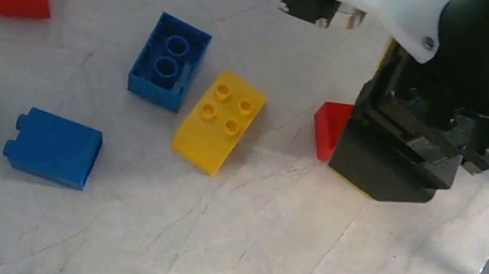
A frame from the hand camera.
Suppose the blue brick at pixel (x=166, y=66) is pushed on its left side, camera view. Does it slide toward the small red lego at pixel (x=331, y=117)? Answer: Yes
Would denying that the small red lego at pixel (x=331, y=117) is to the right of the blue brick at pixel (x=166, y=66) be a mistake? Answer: Yes
